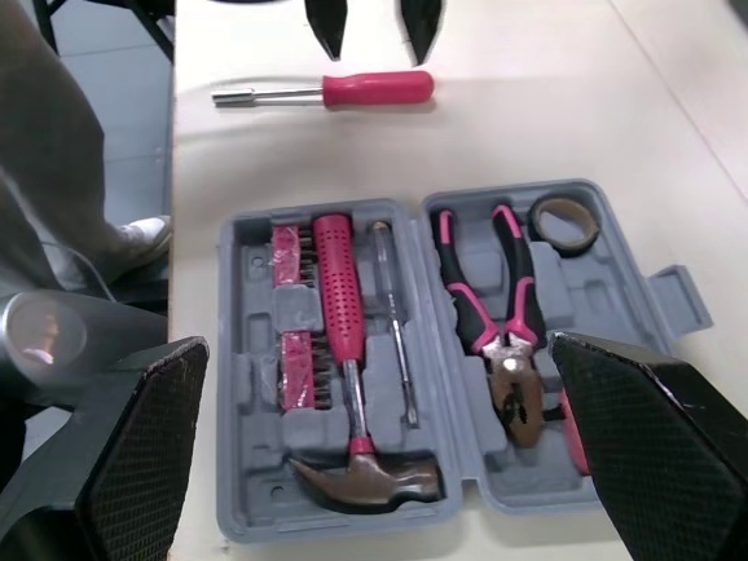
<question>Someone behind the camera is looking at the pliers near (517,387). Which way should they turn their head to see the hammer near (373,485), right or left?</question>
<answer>Left.</answer>
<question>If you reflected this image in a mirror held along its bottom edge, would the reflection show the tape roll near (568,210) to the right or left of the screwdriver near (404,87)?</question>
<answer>Right.</answer>
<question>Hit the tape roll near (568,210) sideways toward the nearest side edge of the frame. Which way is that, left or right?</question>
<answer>Right.</answer>
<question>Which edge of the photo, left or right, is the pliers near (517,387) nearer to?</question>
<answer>Right.</answer>
